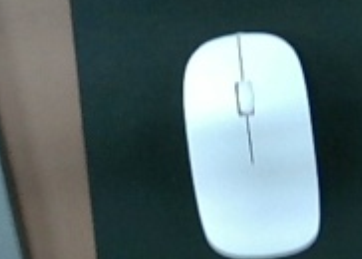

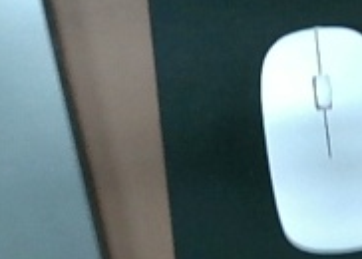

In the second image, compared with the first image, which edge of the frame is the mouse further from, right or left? left
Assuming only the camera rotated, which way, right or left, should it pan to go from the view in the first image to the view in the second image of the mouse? left
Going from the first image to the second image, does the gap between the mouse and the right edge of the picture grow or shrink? shrink
